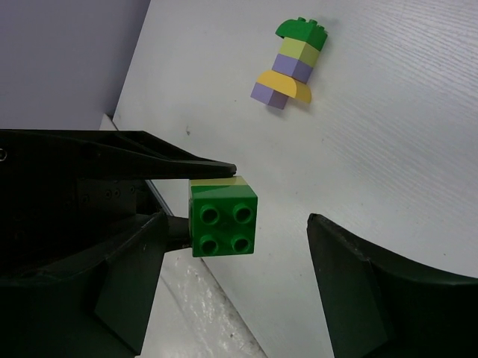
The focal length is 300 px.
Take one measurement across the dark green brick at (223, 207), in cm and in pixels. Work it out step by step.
True span: about 4.1 cm
Edges: (223, 179), (223, 255)
Span in the image = 255 - 179 = 76 px
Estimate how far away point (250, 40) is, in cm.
40.4
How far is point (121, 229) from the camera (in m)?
0.175
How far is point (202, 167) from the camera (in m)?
0.165
